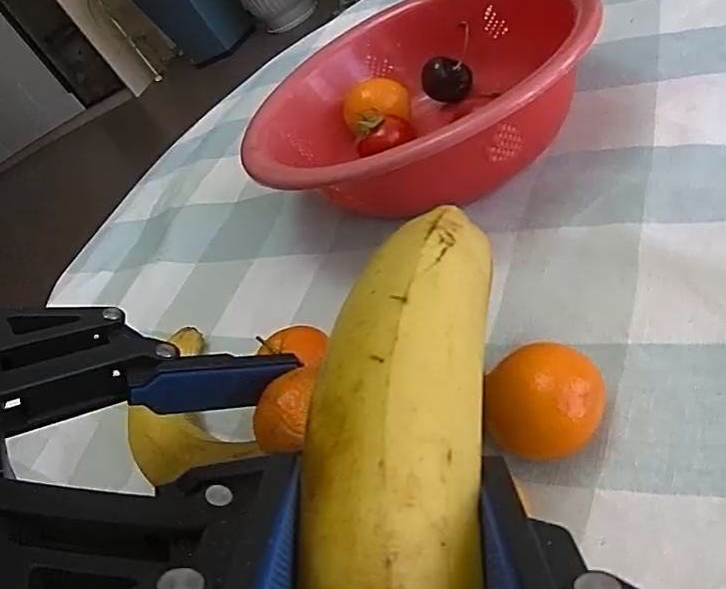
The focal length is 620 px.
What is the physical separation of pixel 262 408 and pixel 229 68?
2510 millimetres

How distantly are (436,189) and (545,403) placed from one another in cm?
11.9

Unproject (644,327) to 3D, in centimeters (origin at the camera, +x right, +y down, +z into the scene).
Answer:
(9.6, 1.1, 19.4)

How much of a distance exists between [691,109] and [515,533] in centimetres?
24.0

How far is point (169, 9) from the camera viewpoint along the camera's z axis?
2.39 meters

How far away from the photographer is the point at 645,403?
17.7 centimetres

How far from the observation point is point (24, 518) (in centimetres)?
12.3

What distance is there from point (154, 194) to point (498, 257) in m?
0.34

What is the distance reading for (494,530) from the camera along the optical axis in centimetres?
9.3

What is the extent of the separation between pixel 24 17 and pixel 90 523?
3672 millimetres

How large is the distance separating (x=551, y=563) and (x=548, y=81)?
184 millimetres

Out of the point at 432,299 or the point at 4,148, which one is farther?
the point at 4,148

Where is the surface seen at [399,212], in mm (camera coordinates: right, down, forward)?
(16, -37, 278)

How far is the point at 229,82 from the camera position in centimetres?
230.1

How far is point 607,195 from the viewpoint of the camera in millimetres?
239

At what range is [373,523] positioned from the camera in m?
0.09

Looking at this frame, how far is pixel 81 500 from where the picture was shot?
0.13 m

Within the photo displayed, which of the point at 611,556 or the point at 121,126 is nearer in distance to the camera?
the point at 611,556

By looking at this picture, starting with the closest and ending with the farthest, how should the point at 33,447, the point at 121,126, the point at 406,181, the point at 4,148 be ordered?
the point at 406,181 < the point at 33,447 < the point at 121,126 < the point at 4,148

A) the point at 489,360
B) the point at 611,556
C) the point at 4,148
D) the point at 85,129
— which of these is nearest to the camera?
the point at 611,556

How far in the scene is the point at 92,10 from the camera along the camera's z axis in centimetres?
273.1

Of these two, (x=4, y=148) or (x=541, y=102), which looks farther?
(x=4, y=148)

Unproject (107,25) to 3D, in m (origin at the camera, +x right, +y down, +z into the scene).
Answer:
(-1.345, -1.418, 2.808)
